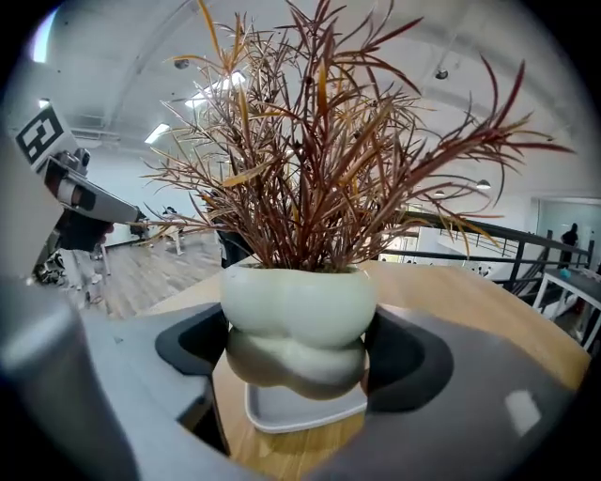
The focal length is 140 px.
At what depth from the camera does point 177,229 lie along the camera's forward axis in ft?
8.058

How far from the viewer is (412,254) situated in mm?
733

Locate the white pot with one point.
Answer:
[296,302]
